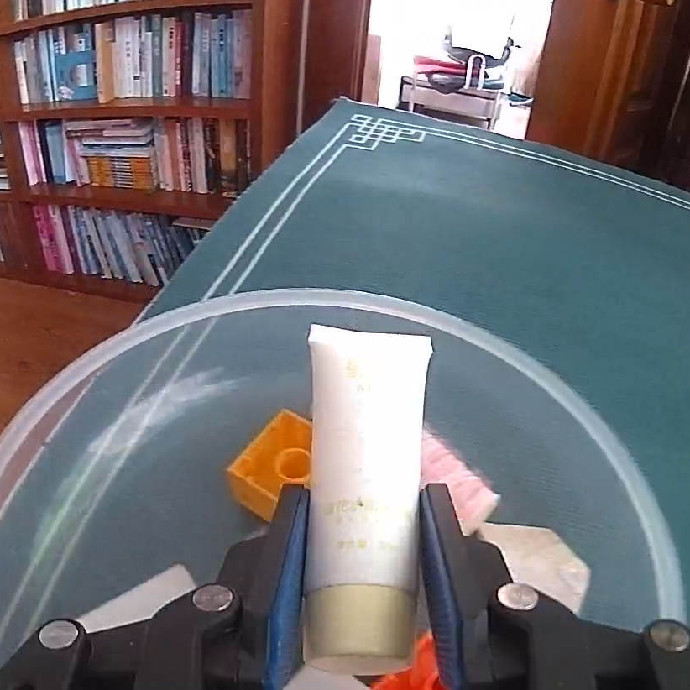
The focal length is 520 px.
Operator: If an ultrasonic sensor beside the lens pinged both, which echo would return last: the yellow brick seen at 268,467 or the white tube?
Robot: the yellow brick
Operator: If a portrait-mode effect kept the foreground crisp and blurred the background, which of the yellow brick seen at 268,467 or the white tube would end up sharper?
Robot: the white tube
